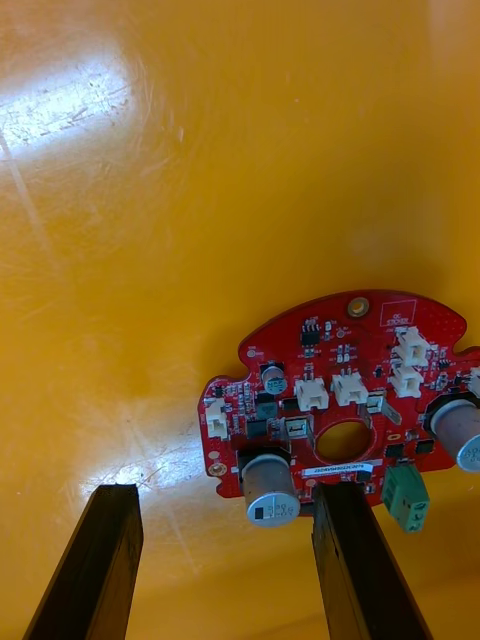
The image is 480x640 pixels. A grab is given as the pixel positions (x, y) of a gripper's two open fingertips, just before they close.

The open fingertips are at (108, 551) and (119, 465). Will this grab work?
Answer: No

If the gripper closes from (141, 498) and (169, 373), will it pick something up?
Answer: No

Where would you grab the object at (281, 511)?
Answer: [[206, 491], [324, 462]]

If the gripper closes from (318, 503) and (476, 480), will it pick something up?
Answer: Yes

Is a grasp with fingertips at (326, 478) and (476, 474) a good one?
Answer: Yes

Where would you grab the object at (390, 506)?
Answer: [[356, 494], [441, 484]]

